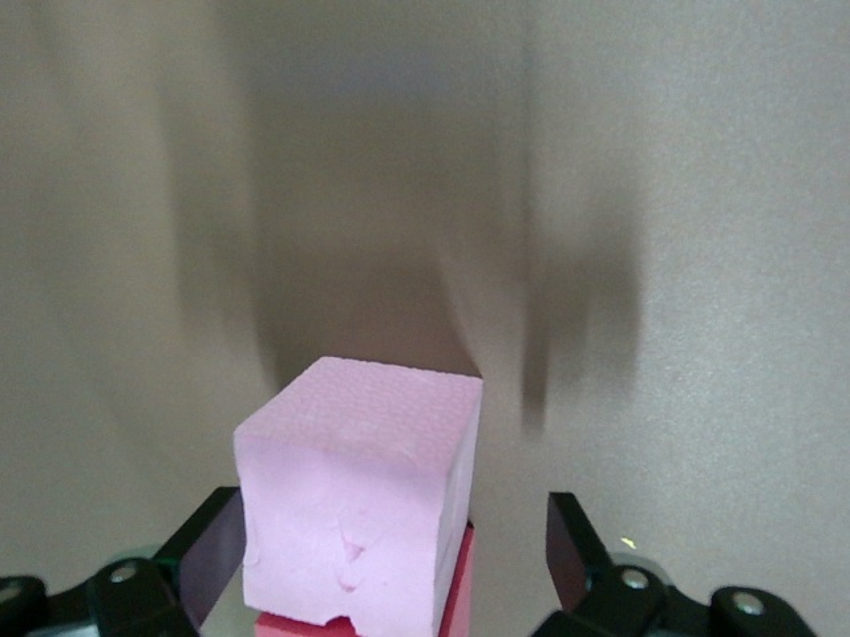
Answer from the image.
Distance of the pink block at (355, 458) from the lens?
Options: 1.8 cm | 12.9 cm | 3.5 cm | 6.7 cm
-> 12.9 cm
Where do I need to move, side to side and up and down, to be pointing at the pink block at (355, 458)?
Options: 0.8 cm to the left / 3.1 cm down | 0.8 cm to the left / 3.1 cm up
-> 0.8 cm to the left / 3.1 cm up
